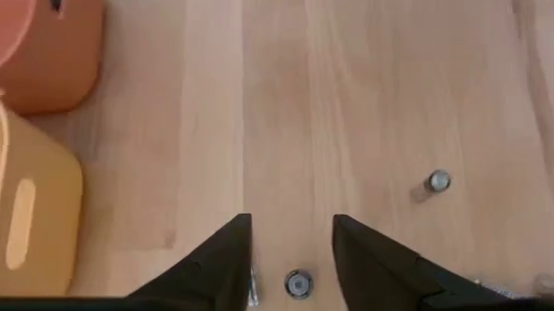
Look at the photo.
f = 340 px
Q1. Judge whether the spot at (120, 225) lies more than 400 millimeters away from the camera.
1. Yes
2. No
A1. 2

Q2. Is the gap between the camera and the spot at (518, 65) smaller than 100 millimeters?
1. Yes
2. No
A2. 2

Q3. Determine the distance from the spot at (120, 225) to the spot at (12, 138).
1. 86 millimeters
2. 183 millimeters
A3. 1

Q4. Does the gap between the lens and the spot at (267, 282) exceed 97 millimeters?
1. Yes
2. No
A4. 1

